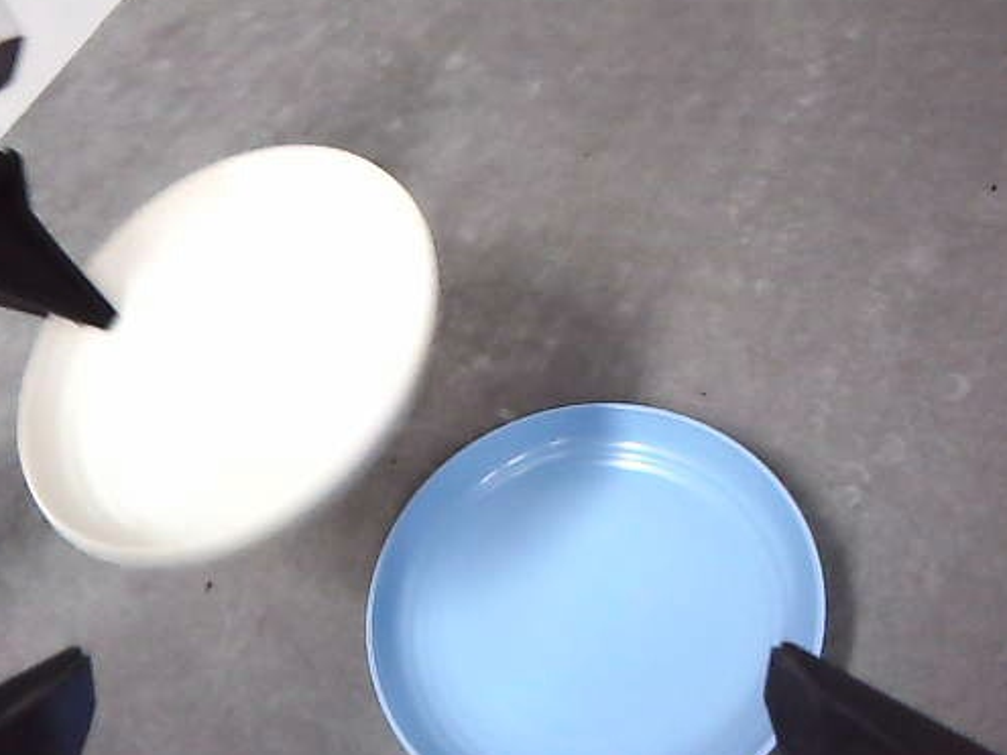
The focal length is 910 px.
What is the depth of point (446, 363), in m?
0.527
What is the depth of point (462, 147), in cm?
62.5
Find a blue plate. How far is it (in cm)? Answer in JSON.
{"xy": [590, 581], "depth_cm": 42.1}
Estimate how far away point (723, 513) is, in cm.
41.4
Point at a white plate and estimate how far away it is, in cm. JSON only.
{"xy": [271, 285], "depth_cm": 41.0}
